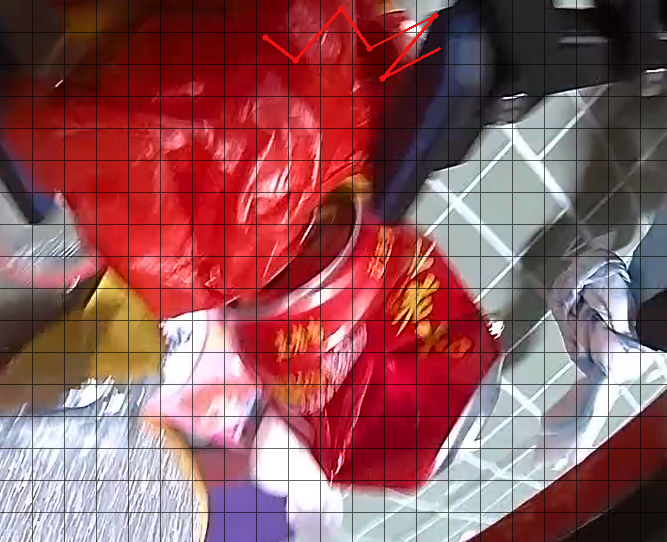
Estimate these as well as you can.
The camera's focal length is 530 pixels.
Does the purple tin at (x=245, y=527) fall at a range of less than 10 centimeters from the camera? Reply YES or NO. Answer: NO.
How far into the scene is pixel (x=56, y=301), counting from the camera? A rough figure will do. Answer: About 17 centimeters.
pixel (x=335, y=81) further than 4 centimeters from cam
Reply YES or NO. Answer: YES.
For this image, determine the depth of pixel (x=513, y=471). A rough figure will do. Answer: About 34 centimeters.
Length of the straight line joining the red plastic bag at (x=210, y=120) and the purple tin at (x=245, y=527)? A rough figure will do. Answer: About 21 centimeters.
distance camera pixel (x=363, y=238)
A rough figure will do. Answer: About 14 centimeters.
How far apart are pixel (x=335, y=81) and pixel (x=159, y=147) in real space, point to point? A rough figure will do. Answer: About 3 centimeters.
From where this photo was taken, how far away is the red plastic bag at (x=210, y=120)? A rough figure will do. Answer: About 8 centimeters.
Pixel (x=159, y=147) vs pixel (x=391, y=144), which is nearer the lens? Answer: Pixel (x=159, y=147).
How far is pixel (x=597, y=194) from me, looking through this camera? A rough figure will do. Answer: About 22 centimeters.
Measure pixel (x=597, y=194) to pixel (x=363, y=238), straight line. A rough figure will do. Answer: About 14 centimeters.
